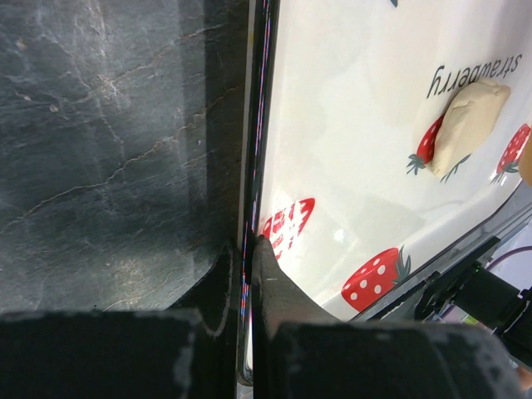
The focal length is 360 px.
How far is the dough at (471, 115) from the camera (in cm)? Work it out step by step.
Physical span ≈ 6.1 cm
Endpoints: (442, 175), (489, 79)
Apparent span = √((489 - 442)² + (175 - 79)²) = 107 px
Depth = focal length · physical span / apparent span = 360 · 6.1 / 107 = 20.5 cm
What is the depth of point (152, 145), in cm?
10.5
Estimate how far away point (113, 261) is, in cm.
11.8
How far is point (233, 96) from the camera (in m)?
0.11
